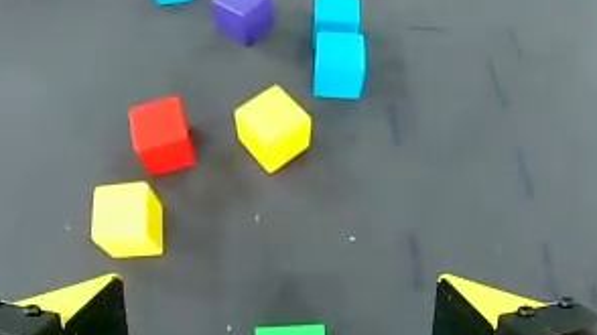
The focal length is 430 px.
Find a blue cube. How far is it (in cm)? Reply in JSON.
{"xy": [338, 53], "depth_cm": 25.6}
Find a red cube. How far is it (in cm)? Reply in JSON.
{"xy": [157, 124], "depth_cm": 22.7}
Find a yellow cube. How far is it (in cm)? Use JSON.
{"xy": [275, 130], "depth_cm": 22.5}
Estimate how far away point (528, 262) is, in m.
0.21
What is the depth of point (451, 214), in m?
0.23
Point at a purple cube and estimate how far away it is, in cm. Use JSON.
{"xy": [244, 9], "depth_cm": 27.9}
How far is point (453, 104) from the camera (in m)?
0.27
